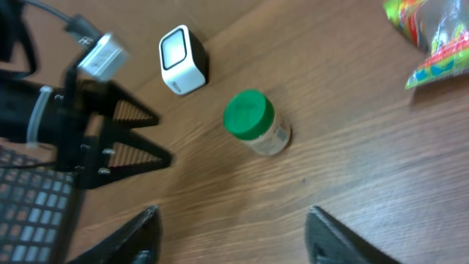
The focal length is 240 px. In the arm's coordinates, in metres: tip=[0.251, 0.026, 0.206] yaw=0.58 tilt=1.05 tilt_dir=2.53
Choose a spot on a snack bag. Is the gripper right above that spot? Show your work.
Snack bag: at (432, 20)
Where the gripper would land: (342, 247)
Gap right in the image: about 0.142 m
Gap up in the image: about 0.207 m
Image right, in the arm's axes = (cos(yaw), sin(yaw)) = (cos(0.58), sin(0.58)) = (0.836, 0.548)
Image up, in the arm's axes = (-sin(yaw), cos(yaw)) = (-0.548, 0.836)
Move = gap right * image right + gap up * image up = 0.142 * (0.836, 0.548) + 0.207 * (-0.548, 0.836) = (0.005, 0.251) m
Target = tip + move = (0.251, 0.026) + (0.005, 0.251) = (0.256, 0.277) m
Length of the move = sqrt(0.005^2 + 0.251^2) = 0.251 m
Lined up (within 0.02 m)? 0.251 >= 0.02, so no
